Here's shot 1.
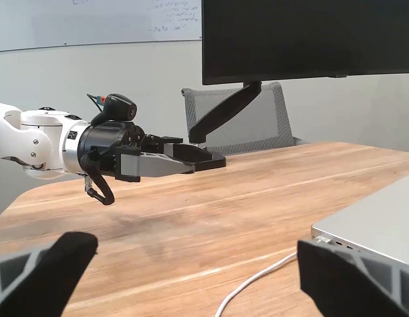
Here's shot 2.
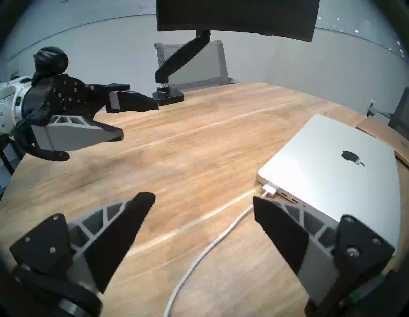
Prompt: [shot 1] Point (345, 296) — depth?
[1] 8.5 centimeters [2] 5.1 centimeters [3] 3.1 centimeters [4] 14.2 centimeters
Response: 1

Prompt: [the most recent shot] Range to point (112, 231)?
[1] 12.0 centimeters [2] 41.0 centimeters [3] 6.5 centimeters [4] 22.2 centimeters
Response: 3

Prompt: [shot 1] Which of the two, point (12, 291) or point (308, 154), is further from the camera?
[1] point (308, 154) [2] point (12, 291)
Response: 1

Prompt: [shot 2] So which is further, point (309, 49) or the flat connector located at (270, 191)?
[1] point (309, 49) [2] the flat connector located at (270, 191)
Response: 1

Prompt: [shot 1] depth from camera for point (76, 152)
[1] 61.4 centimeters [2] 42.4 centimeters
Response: 2

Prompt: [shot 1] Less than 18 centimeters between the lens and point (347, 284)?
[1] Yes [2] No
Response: 1

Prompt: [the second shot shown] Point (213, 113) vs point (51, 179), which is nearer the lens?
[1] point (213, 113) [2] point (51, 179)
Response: 2

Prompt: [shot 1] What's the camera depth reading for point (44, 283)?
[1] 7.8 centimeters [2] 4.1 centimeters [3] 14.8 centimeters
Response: 1

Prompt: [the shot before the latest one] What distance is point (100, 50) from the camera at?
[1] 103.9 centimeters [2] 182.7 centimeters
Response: 2

